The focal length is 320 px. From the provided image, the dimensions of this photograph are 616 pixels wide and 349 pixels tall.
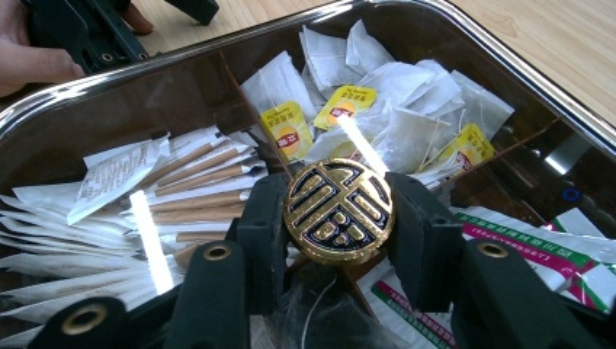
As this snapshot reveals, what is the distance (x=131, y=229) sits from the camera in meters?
0.133

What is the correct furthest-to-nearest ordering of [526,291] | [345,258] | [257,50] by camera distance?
1. [257,50]
2. [345,258]
3. [526,291]

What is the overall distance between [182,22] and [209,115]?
0.471ft

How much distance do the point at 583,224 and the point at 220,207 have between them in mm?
171

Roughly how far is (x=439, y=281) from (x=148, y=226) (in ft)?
0.373

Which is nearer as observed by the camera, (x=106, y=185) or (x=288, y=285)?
(x=288, y=285)

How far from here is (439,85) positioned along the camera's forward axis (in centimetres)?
16.7

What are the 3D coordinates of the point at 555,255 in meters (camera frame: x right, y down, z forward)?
(0.098, 0.032, 0.123)

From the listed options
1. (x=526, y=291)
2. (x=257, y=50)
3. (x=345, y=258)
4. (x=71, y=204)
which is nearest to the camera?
(x=526, y=291)

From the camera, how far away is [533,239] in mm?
136

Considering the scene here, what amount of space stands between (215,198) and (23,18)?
7.06 inches

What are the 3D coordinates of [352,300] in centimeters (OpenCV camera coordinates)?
(1.6, 4.5, 11.3)

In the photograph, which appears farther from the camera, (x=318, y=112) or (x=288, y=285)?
(x=318, y=112)

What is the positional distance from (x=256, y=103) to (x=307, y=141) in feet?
0.134

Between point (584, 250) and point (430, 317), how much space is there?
0.077m

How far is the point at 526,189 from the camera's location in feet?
0.571

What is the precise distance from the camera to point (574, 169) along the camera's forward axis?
15.0cm

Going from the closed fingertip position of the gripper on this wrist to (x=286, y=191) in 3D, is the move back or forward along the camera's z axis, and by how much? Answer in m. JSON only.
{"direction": "back", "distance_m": 0.017}

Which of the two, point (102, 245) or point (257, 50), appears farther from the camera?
point (257, 50)

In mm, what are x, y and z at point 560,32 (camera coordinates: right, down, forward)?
(216, -121, 268)

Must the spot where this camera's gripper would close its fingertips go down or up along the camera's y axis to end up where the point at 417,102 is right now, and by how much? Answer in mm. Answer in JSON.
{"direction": "up", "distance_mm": 44}

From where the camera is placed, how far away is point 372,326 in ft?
0.345

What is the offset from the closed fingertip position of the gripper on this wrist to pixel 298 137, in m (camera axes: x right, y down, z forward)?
(-0.014, -0.027, 0.061)

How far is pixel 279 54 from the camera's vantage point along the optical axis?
19.0 cm

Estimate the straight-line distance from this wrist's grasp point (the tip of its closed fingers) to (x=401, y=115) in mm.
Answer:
64

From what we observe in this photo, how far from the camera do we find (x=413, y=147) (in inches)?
6.16

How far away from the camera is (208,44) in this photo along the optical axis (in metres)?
0.175
